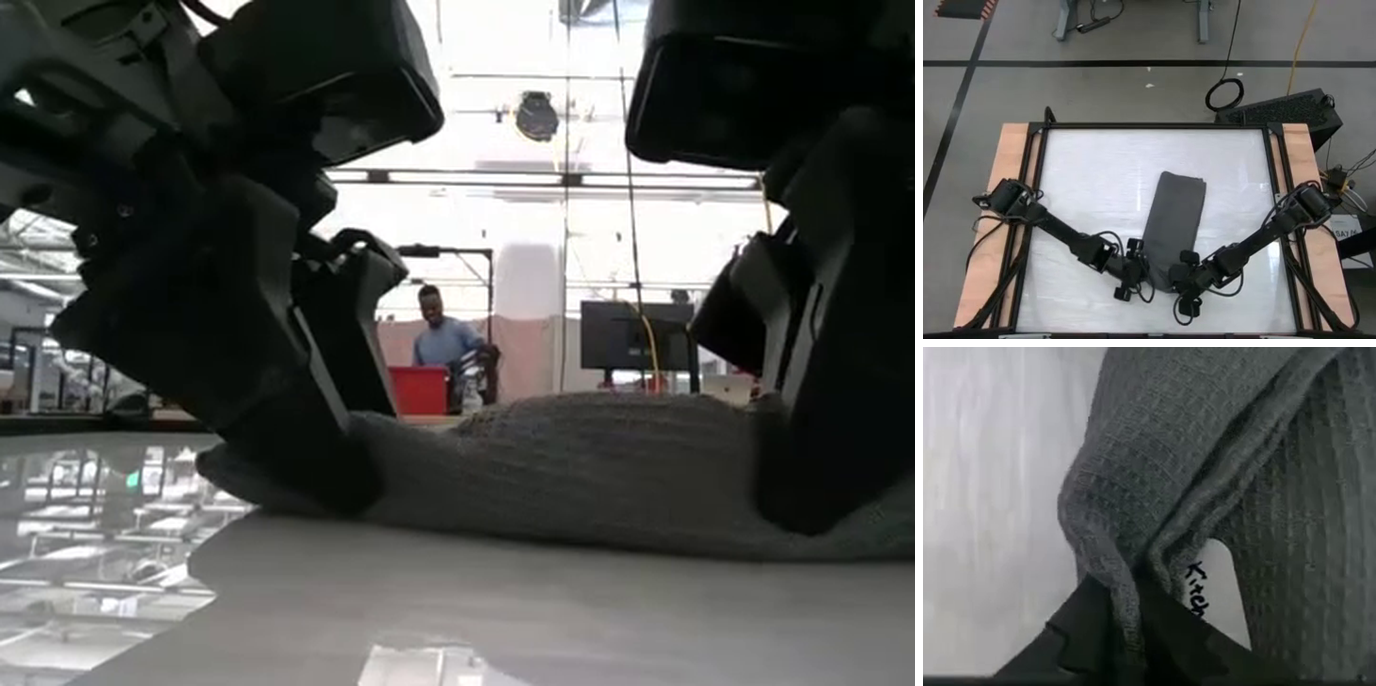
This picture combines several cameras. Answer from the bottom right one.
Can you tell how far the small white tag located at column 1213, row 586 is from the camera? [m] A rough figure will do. 0.10 metres
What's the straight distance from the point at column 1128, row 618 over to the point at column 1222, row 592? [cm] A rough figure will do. 3 centimetres
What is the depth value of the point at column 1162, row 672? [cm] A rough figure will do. 7 centimetres
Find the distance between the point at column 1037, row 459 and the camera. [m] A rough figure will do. 0.12 metres
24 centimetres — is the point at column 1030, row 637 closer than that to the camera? Yes
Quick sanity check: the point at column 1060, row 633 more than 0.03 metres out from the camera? Yes
